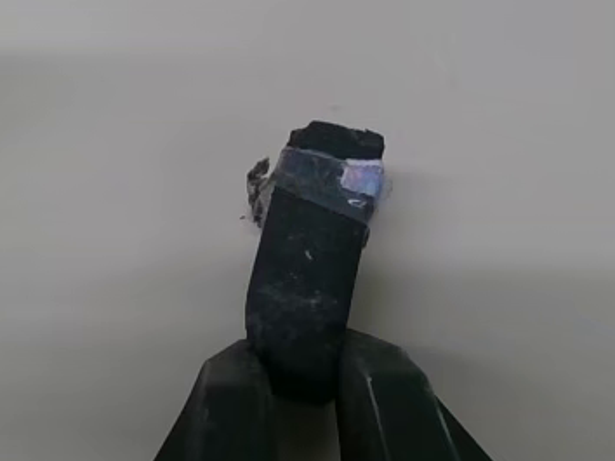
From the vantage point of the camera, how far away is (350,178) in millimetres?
97

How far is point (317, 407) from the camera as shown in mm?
100

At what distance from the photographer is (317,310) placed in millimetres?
91

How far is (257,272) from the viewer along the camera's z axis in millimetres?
95

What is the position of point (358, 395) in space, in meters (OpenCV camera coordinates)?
(0.006, 0.019, 0.078)

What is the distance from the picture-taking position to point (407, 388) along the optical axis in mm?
76

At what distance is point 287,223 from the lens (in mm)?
95

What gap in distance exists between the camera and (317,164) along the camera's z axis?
0.320ft

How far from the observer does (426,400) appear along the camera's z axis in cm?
7.5

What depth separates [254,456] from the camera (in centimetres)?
6.8
